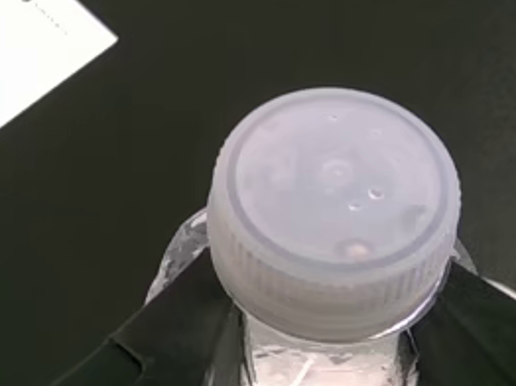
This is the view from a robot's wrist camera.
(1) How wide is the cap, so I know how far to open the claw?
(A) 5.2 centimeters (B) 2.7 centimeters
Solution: (B)
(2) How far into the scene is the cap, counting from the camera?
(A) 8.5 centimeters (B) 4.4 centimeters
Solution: (A)
